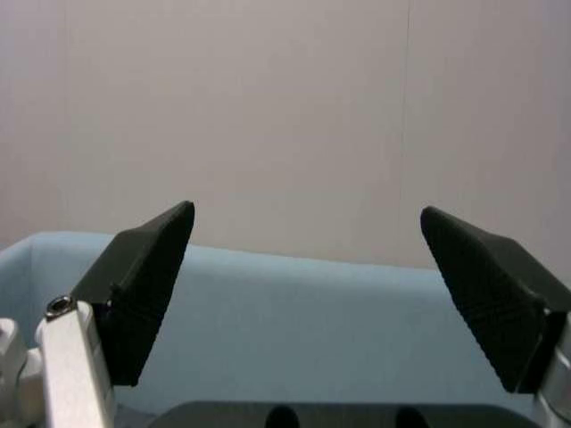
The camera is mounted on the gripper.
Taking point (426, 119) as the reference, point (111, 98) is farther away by 17.0 centimeters.
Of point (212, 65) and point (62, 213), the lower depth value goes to point (212, 65).
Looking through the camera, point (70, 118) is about 100.9 centimeters away.
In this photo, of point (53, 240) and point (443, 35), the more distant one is point (443, 35).
